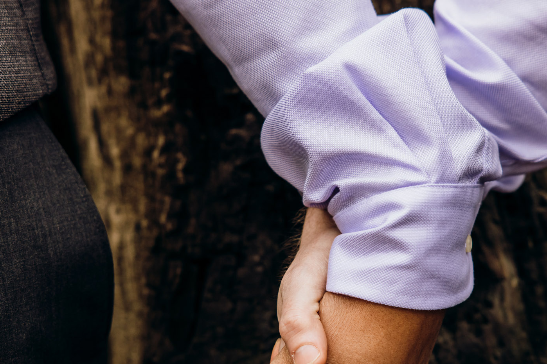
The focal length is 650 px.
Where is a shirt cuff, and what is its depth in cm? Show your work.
Location: (406, 247)
Edge pixels: (328, 275), (475, 220)
Span in the image = √((475 - 328)² + (275 - 220)²) = 157 px
Physical span ≈ 9.5 cm
Distance from the camera = focal length × physical span / span in the image = 650 × 9.5 / 157 = 39.3 cm
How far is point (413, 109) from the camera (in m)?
0.395
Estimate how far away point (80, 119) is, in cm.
56.2
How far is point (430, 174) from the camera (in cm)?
39.2
